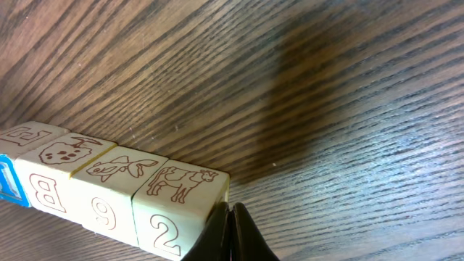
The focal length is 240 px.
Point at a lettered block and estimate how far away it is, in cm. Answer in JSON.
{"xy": [48, 164], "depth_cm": 9.9}
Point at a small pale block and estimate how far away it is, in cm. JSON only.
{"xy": [110, 180], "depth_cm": 9.5}
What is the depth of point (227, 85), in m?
0.090
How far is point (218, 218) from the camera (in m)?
0.077
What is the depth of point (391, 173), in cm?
8.5
